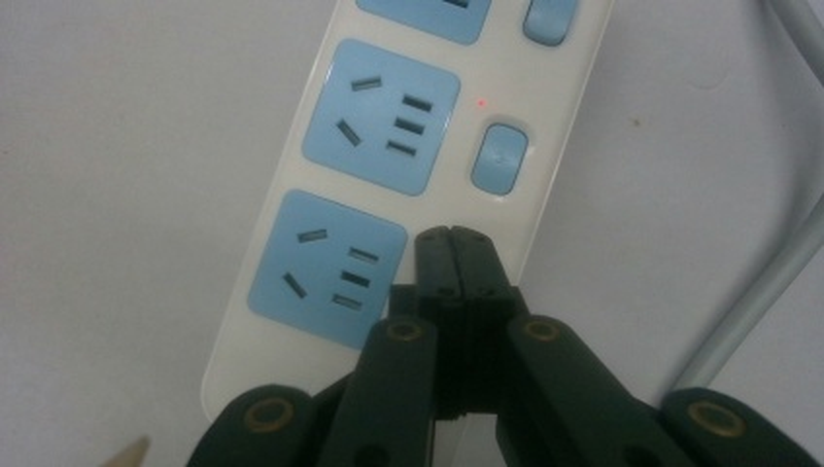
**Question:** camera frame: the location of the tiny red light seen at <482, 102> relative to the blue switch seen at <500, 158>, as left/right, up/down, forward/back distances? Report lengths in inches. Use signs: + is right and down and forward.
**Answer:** -0.2, -0.6, 0.0

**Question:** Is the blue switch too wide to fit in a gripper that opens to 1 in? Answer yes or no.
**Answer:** no

